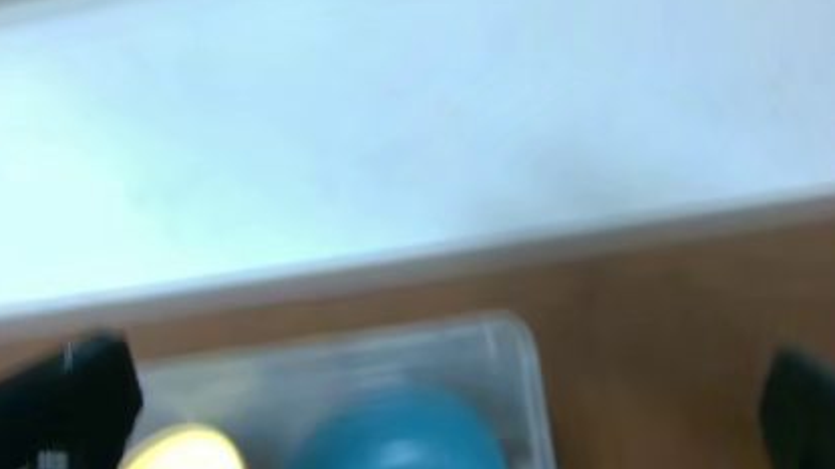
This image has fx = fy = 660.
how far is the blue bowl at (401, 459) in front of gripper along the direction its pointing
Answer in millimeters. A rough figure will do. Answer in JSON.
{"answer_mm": 272}
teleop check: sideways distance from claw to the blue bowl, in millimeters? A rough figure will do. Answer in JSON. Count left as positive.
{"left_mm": 30}
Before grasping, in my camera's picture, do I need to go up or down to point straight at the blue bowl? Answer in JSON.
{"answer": "down"}
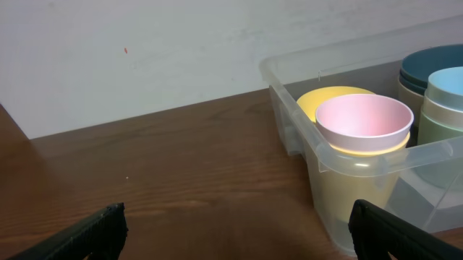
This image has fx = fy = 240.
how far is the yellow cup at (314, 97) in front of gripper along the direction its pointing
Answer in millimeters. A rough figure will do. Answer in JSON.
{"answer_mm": 303}
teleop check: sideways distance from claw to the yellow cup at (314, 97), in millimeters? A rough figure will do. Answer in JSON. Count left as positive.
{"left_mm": -134}
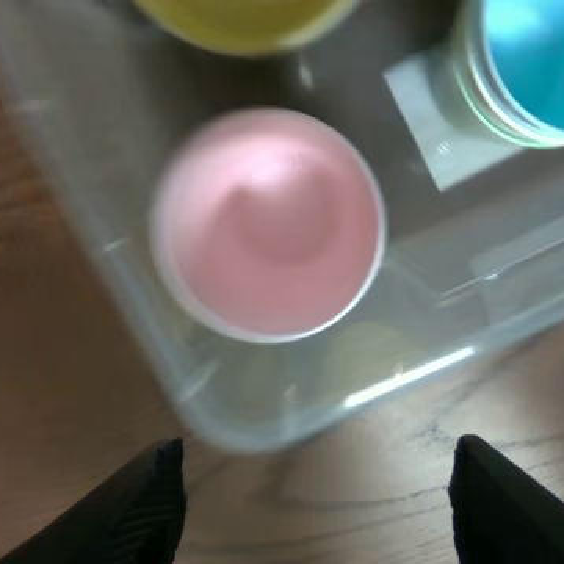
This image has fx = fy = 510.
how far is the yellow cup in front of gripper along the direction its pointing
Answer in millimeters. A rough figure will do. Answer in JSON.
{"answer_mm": 187}
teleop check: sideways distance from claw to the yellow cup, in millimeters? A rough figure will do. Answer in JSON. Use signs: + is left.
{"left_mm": 26}
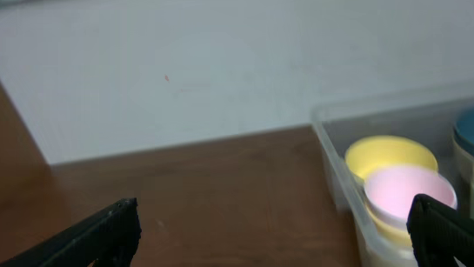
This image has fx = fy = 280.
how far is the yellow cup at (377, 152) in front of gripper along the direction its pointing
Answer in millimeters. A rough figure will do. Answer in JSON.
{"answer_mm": 305}
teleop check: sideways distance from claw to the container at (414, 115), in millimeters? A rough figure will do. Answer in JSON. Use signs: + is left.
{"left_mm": -229}
